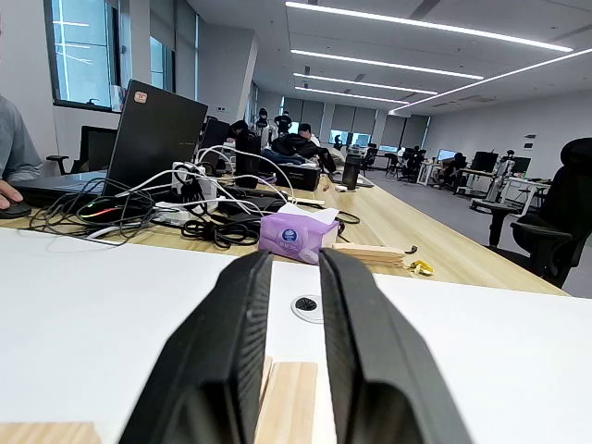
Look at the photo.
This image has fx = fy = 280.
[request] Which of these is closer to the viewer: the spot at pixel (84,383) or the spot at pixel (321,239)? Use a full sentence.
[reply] Measured from the camera, the closer of the spot at pixel (84,383) and the spot at pixel (321,239) is the spot at pixel (84,383).
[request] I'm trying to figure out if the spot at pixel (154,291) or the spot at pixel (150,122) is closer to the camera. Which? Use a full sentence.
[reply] Between the spot at pixel (150,122) and the spot at pixel (154,291), the nearer to the camera turns out to be the spot at pixel (154,291).
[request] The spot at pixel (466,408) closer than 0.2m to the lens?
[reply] no
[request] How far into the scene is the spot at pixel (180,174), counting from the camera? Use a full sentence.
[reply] In camera coordinates, the spot at pixel (180,174) has a depth of 0.620m.
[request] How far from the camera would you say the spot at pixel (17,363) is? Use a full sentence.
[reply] The distance between the lens and the spot at pixel (17,363) is 0.221m.
